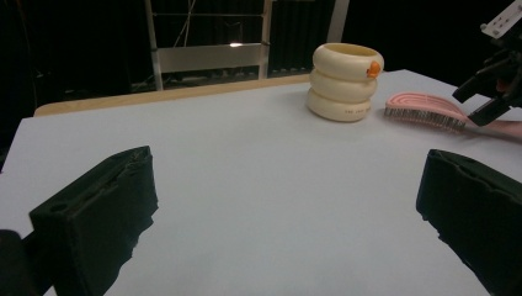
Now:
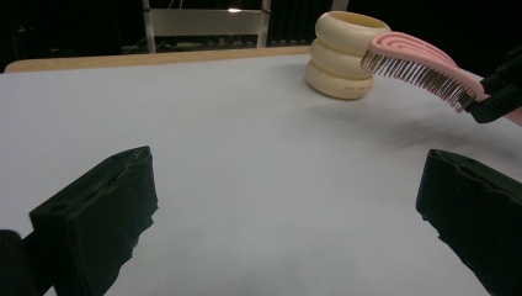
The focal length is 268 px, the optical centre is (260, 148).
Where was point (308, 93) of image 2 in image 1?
[310, 118]
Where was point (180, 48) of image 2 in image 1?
[186, 82]
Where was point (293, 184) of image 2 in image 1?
[302, 203]
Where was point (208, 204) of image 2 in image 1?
[224, 224]
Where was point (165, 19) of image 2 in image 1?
[171, 56]
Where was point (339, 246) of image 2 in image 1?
[348, 258]
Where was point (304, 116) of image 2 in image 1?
[308, 140]
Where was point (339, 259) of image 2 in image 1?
[349, 270]
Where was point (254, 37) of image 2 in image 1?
[255, 68]
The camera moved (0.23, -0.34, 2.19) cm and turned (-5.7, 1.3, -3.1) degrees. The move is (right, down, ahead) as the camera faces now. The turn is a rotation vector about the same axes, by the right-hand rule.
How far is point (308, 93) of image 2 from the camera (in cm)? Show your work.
Match in image 1: (310, 118)
Lens distortion: small
Corrected for the turn = (310, 118) rotated by (5.7, -1.3, 3.1) degrees = (307, 93)
Disparity in x = 307 - 308 = -1 px, too small to triangulate
Depth by eye ≈ 39.2 cm
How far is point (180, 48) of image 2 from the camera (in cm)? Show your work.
Match in image 1: (186, 82)
Lens distortion: small
Corrected for the turn = (186, 82) rotated by (5.7, -1.3, 3.1) degrees = (182, 48)
Disparity in x = 182 - 180 = 2 px, too small to triangulate
Depth by eye ≈ 203.8 cm
